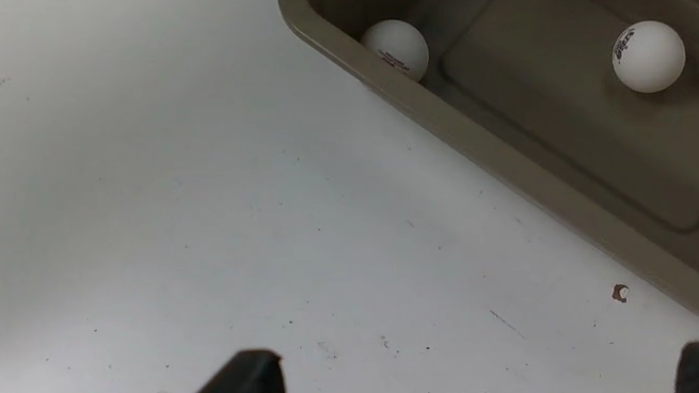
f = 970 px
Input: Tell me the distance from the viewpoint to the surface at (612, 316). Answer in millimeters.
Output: ~503 millimetres.
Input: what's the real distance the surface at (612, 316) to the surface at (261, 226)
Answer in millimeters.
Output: ~193 millimetres.
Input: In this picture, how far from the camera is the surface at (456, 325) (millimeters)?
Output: ~504 millimetres.
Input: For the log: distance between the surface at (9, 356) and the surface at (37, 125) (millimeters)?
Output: ~129 millimetres.
